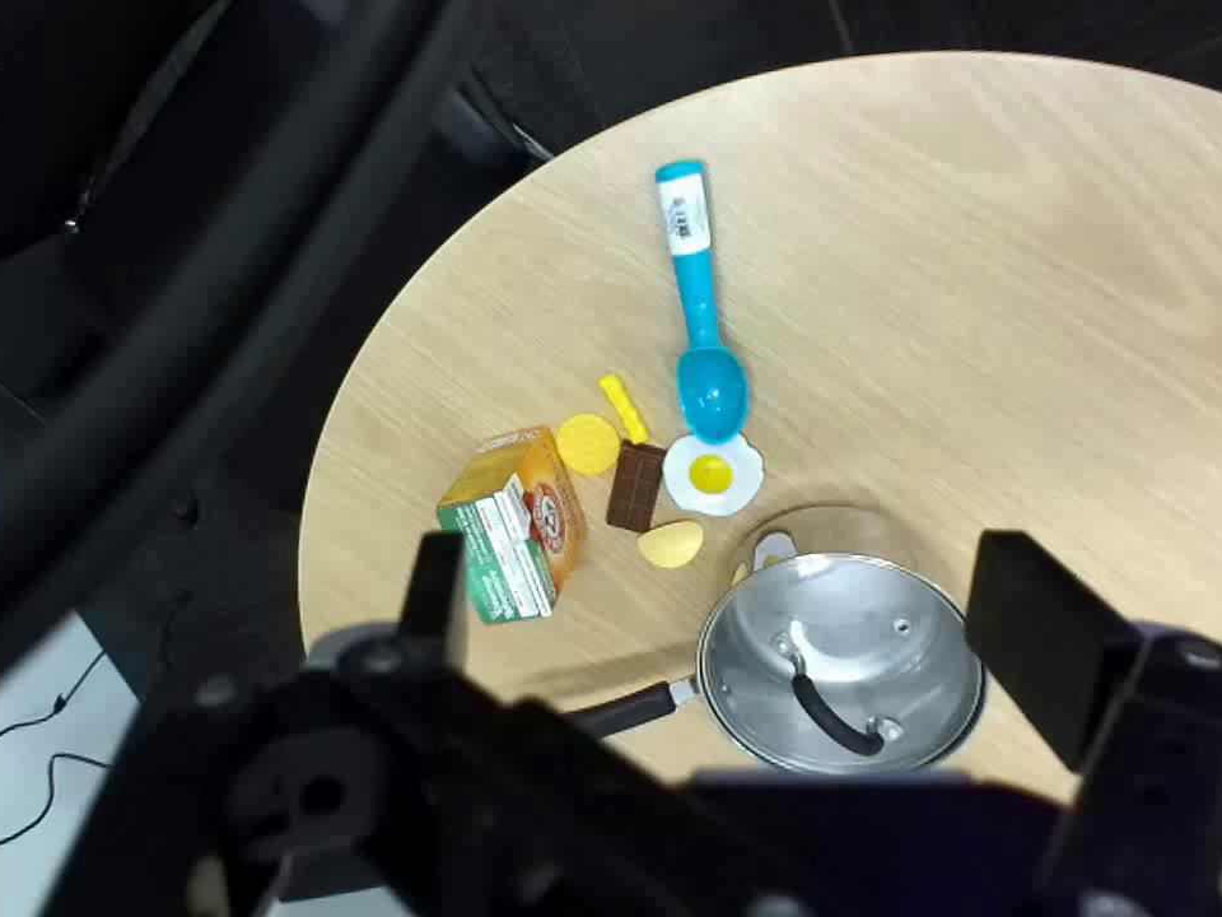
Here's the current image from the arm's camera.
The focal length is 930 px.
1. Which way, up or down in the image, would the dark grip @ (864,743) have to slide to end up at the spoon @ (712,383)?
up
2. Tell me: right or left, which way does the dark grip @ (864,743) have to move to be centred across the width of the photo?
left
3. Which way, up or down in the image, would the dark grip @ (864,743) have to slide to end up at the toy fried egg @ (712,473)?
up
4. Is the toy fried egg @ (712,473) narrow enough to fit in a gripper that opens to 2.9 centimetres?
No
